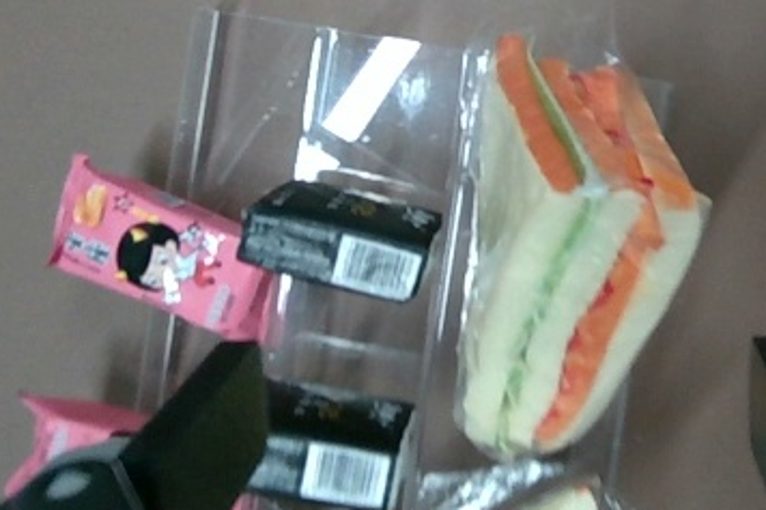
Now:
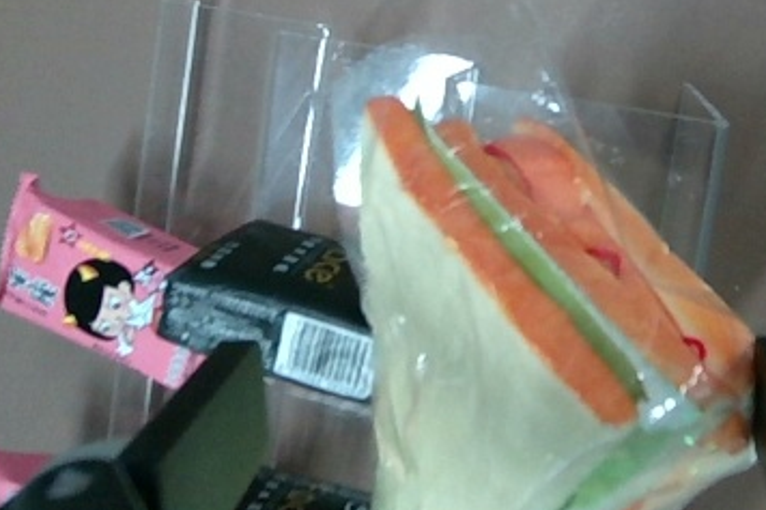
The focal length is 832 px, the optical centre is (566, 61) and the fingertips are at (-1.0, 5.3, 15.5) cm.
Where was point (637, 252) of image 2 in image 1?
[636, 134]
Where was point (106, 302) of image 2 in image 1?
[154, 259]
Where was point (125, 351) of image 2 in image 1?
[171, 300]
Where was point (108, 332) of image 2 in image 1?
[156, 284]
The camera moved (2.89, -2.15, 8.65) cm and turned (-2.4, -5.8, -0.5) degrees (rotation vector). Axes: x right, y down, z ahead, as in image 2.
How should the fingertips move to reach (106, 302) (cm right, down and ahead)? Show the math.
In image 1: (154, 259)
Lens distortion: small
Without the rotation = (154, 259) rotated by (2.4, 5.8, 0.5) degrees = (256, 212)
Shift in x = 256 − 106 = 150 px
Pixels from centre = 256 − 566 = -310 px
Depth = (focal length × move right − pixels from centre × move ahead) ÷ shift = (832 × 2.89 − (-310) × 8.65) ÷ 150 = (2404.48 − (-2681.5)) ÷ 150 = 5085.98 ÷ 150 = 33.9 cm
Right of the camera ≈ -19.0 cm
Down from the camera ≈ 9.9 cm
Offset = (right, down, depth) − fingertips = (-19.0, 9.9, 33.9) − (-1.0, 5.3, 15.5) = (-18.0, 4.6, 18.4) cm
Between the fingers? no
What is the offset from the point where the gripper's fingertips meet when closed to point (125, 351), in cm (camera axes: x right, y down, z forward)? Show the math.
In image 1: (171, 300)
Lens distortion: small
Without the rotation = (171, 300) rotated by (2.4, 5.8, 0.5) degrees = (272, 251)
Shift in x = 272 − 125 = 147 px
Pixels from centre = 272 − 566 = -294 px
Depth = (focal length × move right − pixels from centre × move ahead) ÷ shift = (832 × 2.89 − (-294) × 8.65) ÷ 147 = (2404.48 − (-2543.1)) ÷ 147 = 4947.58 ÷ 147 = 33.7 cm
Right of the camera ≈ -18.1 cm
Down from the camera ≈ 11.9 cm
Offset = (right, down, depth) − fingertips = (-18.1, 11.9, 33.7) − (-1.0, 5.3, 15.5) = (-17.1, 6.6, 18.2) cm
Between the fingers? no
